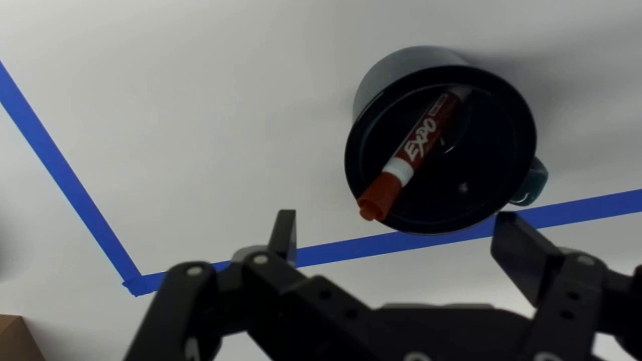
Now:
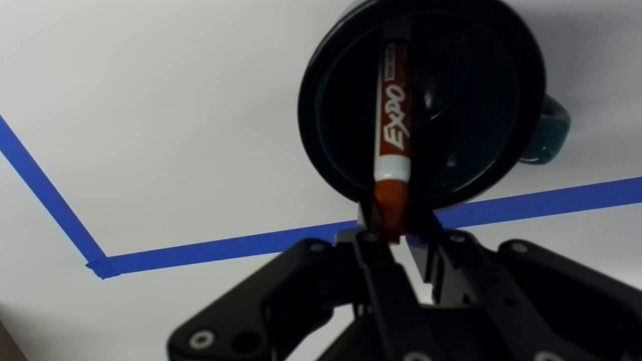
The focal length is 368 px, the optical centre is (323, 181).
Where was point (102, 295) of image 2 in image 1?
[133, 311]
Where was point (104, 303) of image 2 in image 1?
[134, 318]
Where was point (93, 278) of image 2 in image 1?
[126, 296]
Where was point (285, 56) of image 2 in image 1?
[310, 98]
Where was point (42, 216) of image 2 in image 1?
[85, 238]
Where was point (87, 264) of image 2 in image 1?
[123, 283]
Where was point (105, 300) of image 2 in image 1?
[135, 316]
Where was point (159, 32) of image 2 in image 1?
[204, 80]
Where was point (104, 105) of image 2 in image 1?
[151, 140]
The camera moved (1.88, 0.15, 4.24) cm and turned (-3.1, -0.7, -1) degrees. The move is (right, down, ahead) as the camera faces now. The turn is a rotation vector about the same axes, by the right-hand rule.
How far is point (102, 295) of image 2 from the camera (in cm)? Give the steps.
In image 1: (133, 311)
Lens distortion: small
Without the rotation = (133, 311) rotated by (3.1, 0.7, 1) degrees = (140, 285)
Shift in x = 140 − 102 = 38 px
Pixels from centre = 140 − 323 = -183 px
Depth = (focal length × move right − pixels from centre × move ahead) / shift = (368 × 1.88 − (-183) × 4.24) / 38 = (691.84 − (-775.92)) / 38 = 1467.76 / 38 = 38.6 cm
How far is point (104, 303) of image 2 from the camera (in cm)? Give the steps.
In image 1: (134, 318)
Lens distortion: small
Without the rotation = (134, 318) rotated by (3.1, 0.7, 1) degrees = (141, 292)
Shift in x = 141 − 104 = 37 px
Pixels from centre = 141 − 323 = -182 px
Depth = (focal length × move right − pixels from centre × move ahead) / shift = (368 × 1.88 − (-182) × 4.24) / 37 = (691.84 − (-771.68)) / 37 = 1463.52 / 37 = 39.6 cm
